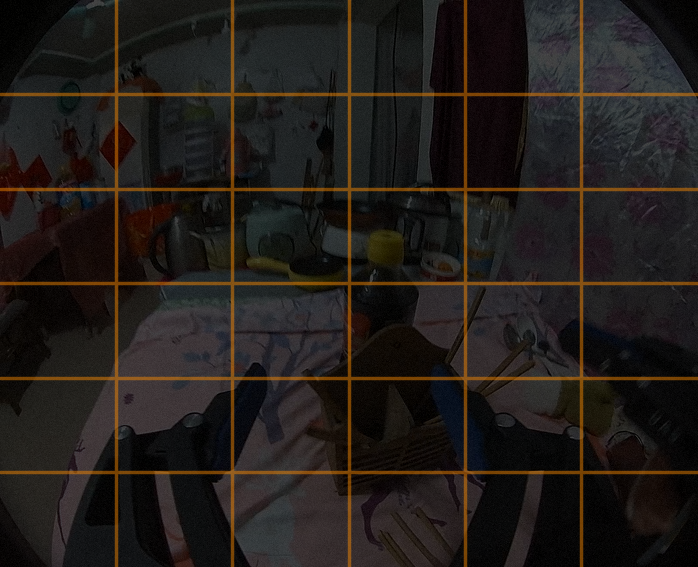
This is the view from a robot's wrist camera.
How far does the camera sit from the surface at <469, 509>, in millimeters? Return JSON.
{"result_mm": 224}

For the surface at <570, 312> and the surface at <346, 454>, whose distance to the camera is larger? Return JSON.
{"result": "surface at <570, 312>"}

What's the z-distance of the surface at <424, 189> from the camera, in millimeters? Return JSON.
{"result_mm": 939}

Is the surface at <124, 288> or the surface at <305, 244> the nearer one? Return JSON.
{"result": "surface at <305, 244>"}

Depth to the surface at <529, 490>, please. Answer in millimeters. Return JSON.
{"result_mm": 227}

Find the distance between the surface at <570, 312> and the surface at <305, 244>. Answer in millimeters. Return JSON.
{"result_mm": 806}

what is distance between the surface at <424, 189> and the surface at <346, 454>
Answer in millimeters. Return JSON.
{"result_mm": 957}

